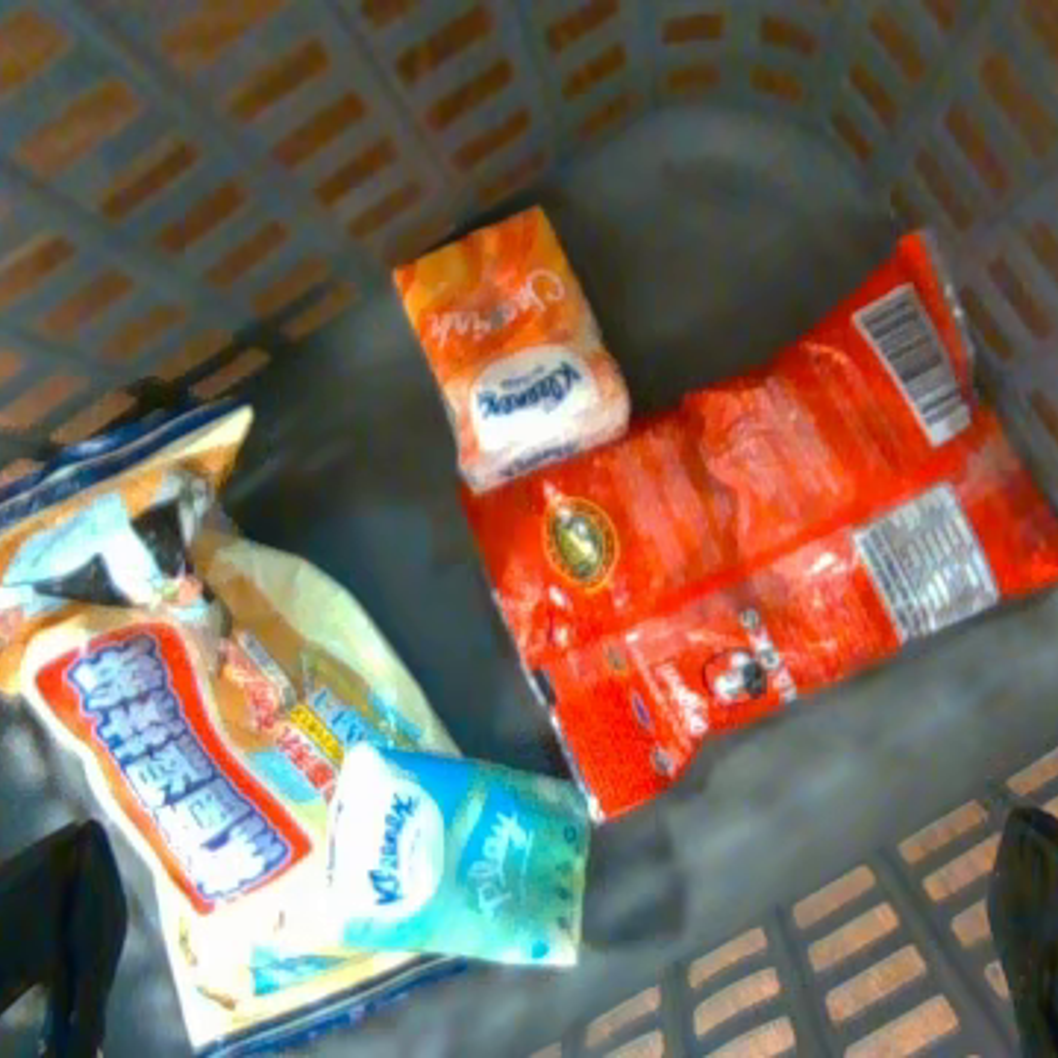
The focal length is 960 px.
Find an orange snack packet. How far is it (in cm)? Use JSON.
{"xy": [533, 383], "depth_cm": 27.4}
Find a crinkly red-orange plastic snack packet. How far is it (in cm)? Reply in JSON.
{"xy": [812, 515], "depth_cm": 27.7}
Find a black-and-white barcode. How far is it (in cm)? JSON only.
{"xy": [891, 321], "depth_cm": 28.1}
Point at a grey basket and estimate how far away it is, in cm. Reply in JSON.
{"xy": [4, 218], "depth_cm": 19.0}
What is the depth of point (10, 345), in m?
0.224
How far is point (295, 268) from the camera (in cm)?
26.3
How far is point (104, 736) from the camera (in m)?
0.254
